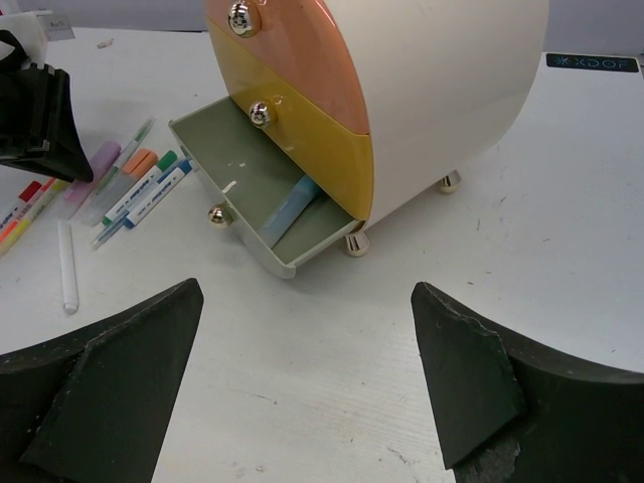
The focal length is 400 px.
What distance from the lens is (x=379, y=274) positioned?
1.238 feet

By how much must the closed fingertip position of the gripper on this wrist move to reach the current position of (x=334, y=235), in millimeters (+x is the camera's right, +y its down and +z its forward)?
(16, -25, 146)

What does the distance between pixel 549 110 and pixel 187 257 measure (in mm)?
466

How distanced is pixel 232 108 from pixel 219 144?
40mm

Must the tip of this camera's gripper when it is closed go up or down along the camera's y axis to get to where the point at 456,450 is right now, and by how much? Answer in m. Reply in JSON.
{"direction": "down", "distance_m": 0.037}

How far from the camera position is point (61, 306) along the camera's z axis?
392 mm

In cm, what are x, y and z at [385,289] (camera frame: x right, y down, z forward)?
(5.9, 3.9, 36.8)

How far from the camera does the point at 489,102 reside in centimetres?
28.4

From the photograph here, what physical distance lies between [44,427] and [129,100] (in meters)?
0.62

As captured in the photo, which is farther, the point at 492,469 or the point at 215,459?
the point at 215,459

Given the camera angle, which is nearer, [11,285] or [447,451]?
[447,451]

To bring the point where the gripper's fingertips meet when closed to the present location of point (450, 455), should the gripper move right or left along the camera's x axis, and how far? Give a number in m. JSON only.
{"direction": "right", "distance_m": 0.042}

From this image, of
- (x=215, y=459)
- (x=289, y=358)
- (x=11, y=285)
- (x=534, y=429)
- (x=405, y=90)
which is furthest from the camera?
(x=11, y=285)

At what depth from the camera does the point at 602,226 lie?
38.2 centimetres

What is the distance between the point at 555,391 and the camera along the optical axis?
61mm

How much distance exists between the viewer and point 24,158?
15.66 inches

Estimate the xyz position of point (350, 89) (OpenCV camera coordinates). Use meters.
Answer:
(0.016, -0.087, 0.216)

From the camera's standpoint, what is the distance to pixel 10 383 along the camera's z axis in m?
0.06

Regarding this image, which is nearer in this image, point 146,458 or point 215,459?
point 146,458

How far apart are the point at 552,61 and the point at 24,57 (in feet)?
2.10

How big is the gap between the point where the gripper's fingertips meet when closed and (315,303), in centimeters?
22.0

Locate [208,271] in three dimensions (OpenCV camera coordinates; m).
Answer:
(-0.115, 0.024, 0.398)

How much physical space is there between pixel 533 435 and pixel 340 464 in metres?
0.26

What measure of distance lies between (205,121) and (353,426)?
0.32m

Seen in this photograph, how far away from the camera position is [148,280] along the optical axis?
0.40 m

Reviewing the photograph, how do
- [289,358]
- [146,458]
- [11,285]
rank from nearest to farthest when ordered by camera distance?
1. [146,458]
2. [289,358]
3. [11,285]

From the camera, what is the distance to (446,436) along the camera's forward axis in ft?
0.37
